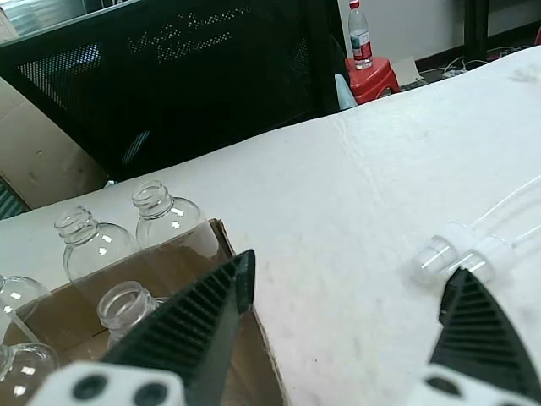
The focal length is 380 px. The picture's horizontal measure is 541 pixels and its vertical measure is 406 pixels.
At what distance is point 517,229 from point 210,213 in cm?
27.0

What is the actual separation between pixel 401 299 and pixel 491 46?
2.391 meters

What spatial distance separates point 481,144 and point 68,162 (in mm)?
1752

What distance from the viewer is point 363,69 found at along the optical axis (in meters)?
1.590

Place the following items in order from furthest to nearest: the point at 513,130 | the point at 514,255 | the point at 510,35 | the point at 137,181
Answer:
the point at 510,35
the point at 137,181
the point at 513,130
the point at 514,255

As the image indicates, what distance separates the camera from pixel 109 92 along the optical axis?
0.587 m

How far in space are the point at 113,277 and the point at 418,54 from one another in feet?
7.897

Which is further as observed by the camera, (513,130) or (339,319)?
(513,130)

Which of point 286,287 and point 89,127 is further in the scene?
point 89,127

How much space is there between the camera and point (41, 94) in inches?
22.50

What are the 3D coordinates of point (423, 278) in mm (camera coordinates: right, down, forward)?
(99, 51, 260)

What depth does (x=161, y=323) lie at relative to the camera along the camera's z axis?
94 mm

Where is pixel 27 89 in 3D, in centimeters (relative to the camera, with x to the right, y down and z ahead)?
(-36.7, -16.8, 56.0)

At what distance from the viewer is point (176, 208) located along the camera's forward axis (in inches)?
8.68

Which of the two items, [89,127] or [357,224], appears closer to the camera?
[357,224]

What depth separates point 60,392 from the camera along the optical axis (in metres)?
0.068

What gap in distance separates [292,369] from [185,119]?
0.511 meters

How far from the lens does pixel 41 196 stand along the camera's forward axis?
147.2cm

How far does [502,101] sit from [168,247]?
36.9cm

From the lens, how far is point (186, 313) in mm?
99

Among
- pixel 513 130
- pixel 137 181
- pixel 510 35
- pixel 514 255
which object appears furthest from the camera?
pixel 510 35

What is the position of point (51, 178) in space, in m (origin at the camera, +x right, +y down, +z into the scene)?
(-0.918, -0.100, 1.557)

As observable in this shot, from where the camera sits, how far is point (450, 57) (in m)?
2.232
